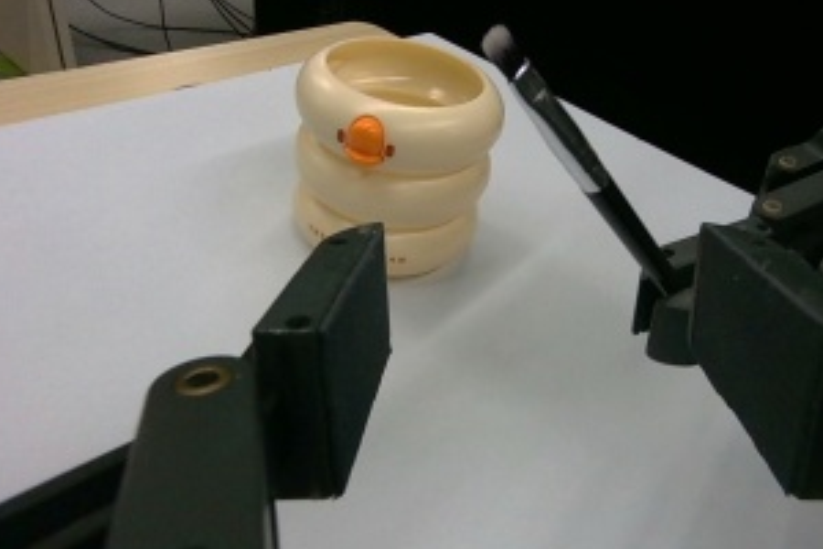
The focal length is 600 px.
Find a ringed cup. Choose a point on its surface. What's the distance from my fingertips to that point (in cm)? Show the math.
Where the fingertips would meet: at (544, 265), depth ≈ 11.4 cm
Ringed cup: at (399, 152), depth ≈ 26.1 cm
Forward = object depth - fingertip depth = 26.1 - 11.4 = 14.7 cm
Right of the fingertips ≈ -5.1 cm
Down from the fingertips ≈ -4.0 cm
Straight-line distance = √(forward² + right² + down²) = √(14.7² + (-5.1)² + (-4.0)²) = 16.1 cm
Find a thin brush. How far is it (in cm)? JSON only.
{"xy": [580, 166], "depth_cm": 10.8}
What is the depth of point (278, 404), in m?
0.07
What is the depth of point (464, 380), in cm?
27.7
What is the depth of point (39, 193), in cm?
30.7
